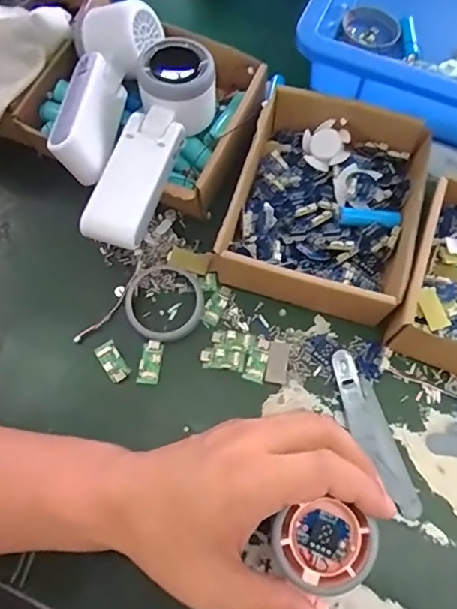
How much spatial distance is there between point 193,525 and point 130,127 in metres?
0.269

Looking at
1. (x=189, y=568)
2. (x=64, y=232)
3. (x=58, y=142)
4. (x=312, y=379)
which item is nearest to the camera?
(x=189, y=568)

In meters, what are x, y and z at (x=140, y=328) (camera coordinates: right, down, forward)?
(-0.065, 0.018, 0.374)

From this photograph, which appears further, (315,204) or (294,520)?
(315,204)

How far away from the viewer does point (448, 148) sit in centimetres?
44.0

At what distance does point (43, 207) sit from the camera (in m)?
0.419

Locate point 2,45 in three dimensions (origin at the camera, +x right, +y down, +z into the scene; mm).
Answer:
(-181, -209, 392)

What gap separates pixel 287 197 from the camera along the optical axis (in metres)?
0.403

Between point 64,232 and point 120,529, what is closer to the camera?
point 120,529

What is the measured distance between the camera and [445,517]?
1.084ft

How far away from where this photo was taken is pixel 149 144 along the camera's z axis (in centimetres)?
35.5

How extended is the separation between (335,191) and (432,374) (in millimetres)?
166

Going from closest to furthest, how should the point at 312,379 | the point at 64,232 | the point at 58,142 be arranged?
the point at 58,142 < the point at 312,379 < the point at 64,232

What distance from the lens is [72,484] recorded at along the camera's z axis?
0.937 feet

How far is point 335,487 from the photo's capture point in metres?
0.261

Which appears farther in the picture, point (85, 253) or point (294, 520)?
point (85, 253)

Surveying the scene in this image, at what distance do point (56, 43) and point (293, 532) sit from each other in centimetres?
40.4

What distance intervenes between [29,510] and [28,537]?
0.017m

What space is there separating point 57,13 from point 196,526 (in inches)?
15.41

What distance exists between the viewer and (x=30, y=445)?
0.304 meters

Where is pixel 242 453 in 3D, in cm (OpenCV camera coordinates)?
(0.8, 8.0, 27.2)

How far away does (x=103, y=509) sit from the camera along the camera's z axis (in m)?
0.274

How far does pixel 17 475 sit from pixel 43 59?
12.59 inches
